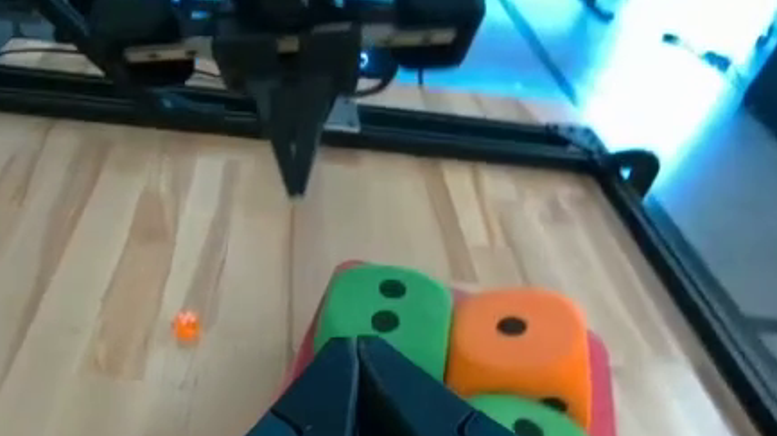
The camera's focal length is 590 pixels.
[request] Estimate the width of the dice at pixel x=519, y=336: is it below 0.2 m? Reply YES or NO.
[reply] YES
[request] left or right: which way does the dice at pixel x=519, y=336 go to reach the green die at pixel x=388, y=302?
[reply] left
